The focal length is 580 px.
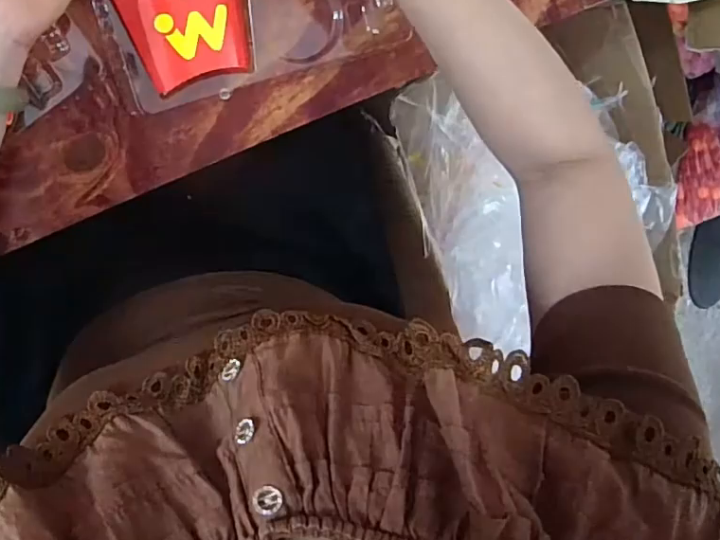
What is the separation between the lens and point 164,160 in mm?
353

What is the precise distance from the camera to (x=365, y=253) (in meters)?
0.59

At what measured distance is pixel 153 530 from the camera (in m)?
0.20

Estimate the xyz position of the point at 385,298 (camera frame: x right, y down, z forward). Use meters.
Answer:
(0.026, 0.029, 0.590)

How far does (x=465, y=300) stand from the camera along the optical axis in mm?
688

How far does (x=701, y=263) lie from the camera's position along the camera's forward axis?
77.35 inches

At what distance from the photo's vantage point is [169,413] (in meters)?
0.25

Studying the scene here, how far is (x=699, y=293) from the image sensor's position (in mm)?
2016

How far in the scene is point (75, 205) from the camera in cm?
33.7

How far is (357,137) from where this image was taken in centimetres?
59.5
